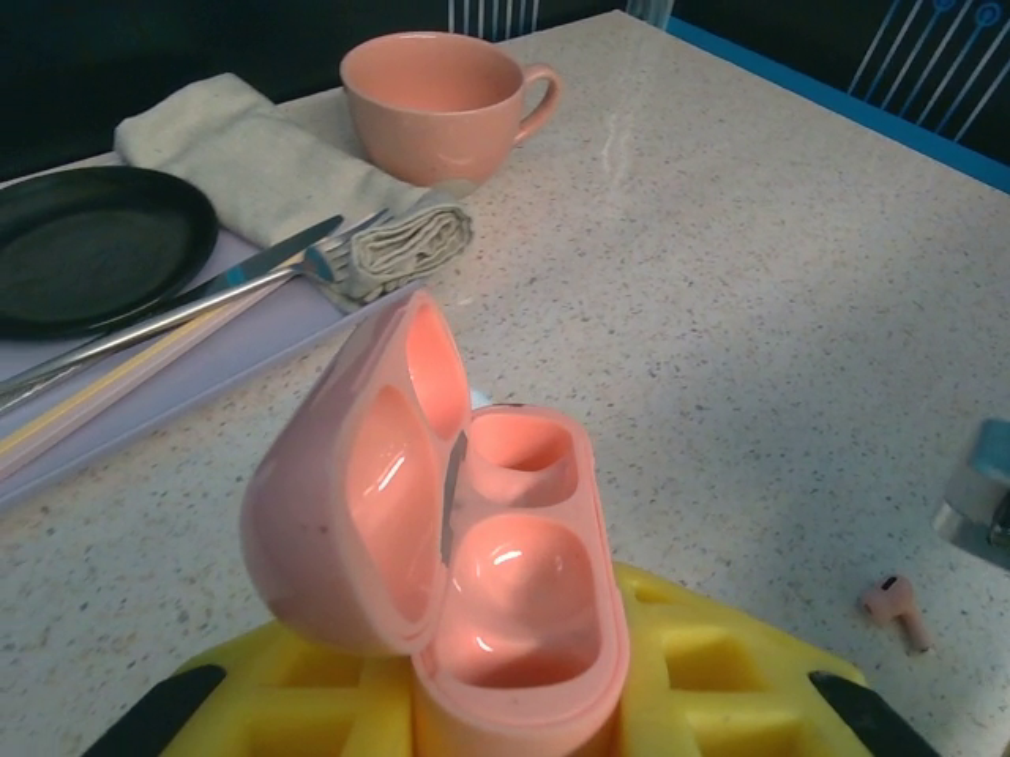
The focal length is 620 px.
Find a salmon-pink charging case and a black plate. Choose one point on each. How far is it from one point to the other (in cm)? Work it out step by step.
Salmon-pink charging case: pixel (418, 527), depth: about 6.8 cm
Black plate: pixel (100, 243), depth: about 35.7 cm
Difference across the image: about 24.7 cm
Depth difference = 35.7 - 6.8 = 28.9 cm
Total distance = sqrt(difference across the image^2 + depth difference^2) = sqrt(24.7^2 + 28.9^2) = 38.0 cm
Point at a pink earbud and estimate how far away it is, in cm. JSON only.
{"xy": [889, 603], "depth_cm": 25.7}
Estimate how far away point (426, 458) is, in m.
0.075
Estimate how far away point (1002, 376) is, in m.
0.361
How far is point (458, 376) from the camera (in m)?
0.096
